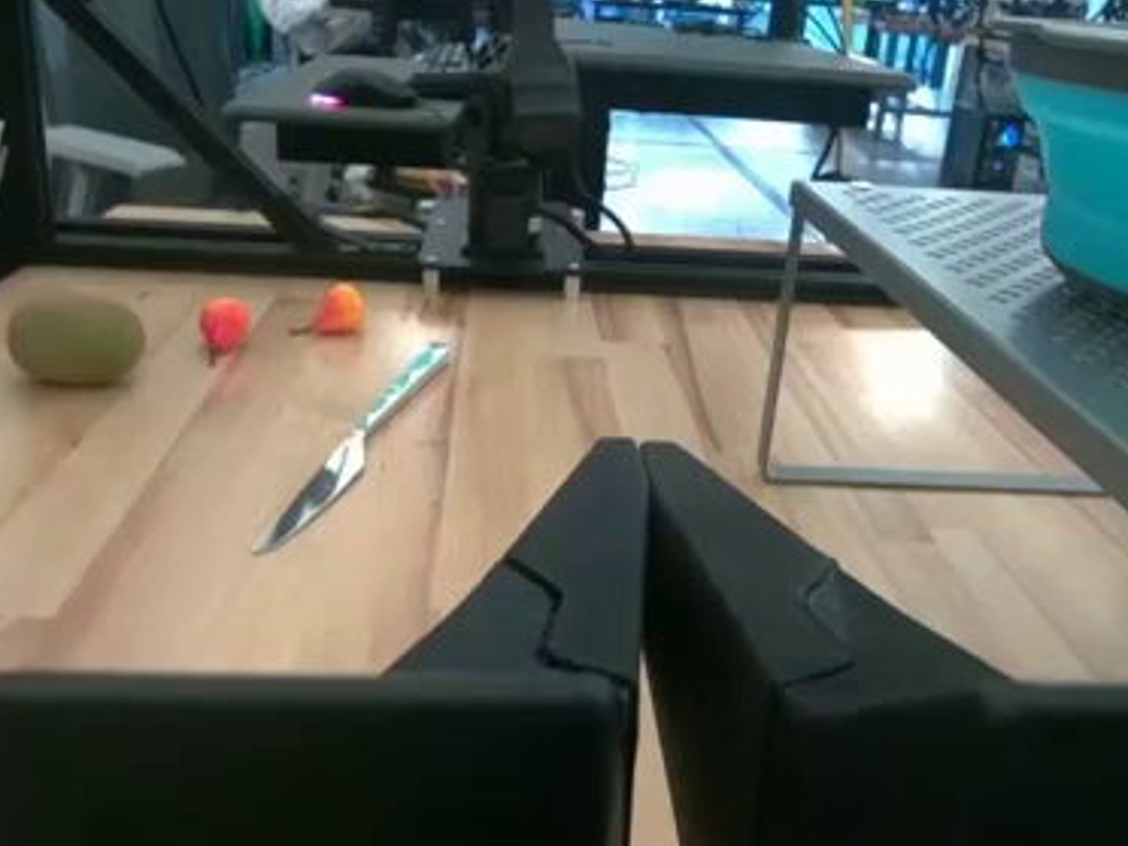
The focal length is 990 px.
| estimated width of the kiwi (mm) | 49 |
